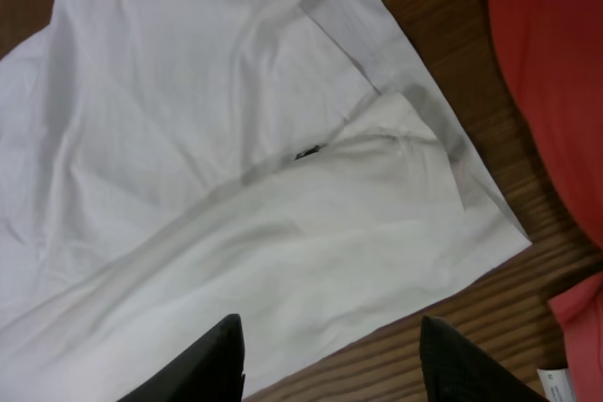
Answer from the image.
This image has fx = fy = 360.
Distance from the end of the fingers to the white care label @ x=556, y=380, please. 17.9 centimetres
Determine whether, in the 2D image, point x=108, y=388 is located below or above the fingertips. below
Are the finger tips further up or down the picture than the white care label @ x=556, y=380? up
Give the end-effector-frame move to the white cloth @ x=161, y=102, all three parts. 13.4 centimetres left; 2.6 centimetres up; 20.0 centimetres forward
